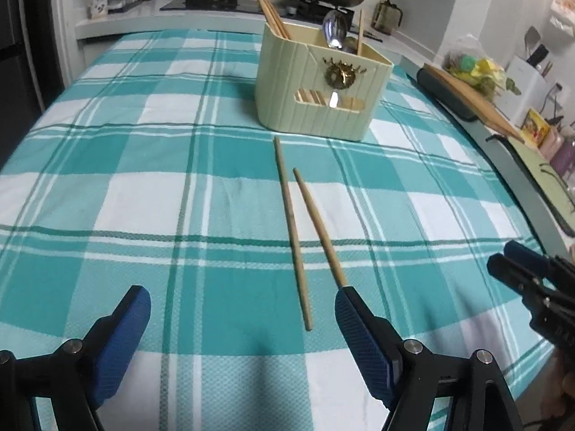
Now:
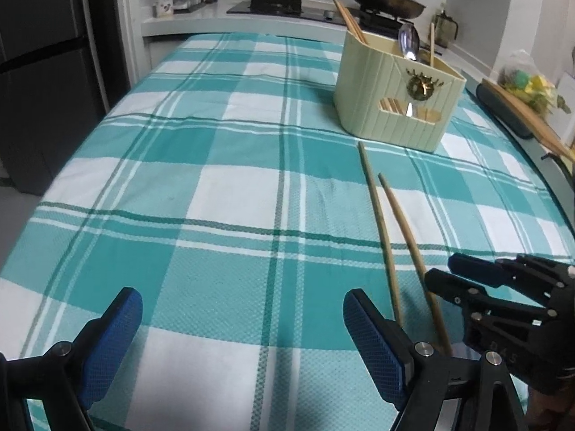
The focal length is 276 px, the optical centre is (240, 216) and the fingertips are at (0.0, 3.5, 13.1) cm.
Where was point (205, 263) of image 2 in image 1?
[109, 274]
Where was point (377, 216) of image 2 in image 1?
[287, 213]
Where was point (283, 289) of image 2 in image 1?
[183, 296]
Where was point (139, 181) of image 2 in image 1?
[55, 195]
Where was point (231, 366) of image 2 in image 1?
[135, 373]
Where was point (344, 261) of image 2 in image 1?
[248, 264]
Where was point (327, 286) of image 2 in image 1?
[229, 290]
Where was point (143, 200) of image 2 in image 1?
[57, 215]
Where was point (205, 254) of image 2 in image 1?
[110, 265]
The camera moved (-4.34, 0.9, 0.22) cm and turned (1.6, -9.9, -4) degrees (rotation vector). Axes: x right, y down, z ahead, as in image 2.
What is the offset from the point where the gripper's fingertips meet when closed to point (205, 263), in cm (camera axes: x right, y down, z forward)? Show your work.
Match in image 1: (109, 274)
Lens distortion: too large to triangulate
Depth by eye ≈ 20.6 cm
Right of the camera = (x - centre x) × depth / focal length = (205 - 240) × 20.6 / 276 = -2.6 cm
Down from the camera = (y - centre y) × depth / focal length = (263 - 216) × 20.6 / 276 = 3.5 cm
From the fingertips = (right, down, depth) - fingertips = (-2.6, 3.5, 20.6) - (0.0, 3.5, 13.1) = (-2.6, 0.0, 7.5) cm
Between the fingers? no
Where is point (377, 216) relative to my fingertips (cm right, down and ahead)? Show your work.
Match in image 1: (287, 213)
Lens distortion: too large to triangulate
Depth by eye ≈ 23.9 cm
Right of the camera ≈ 12.9 cm
Down from the camera ≈ 0.0 cm
From the fingertips = (right, down, depth) - fingertips = (12.9, 0.0, 23.9) - (0.0, 3.5, 13.1) = (12.9, -3.5, 10.8) cm
Between the fingers? no
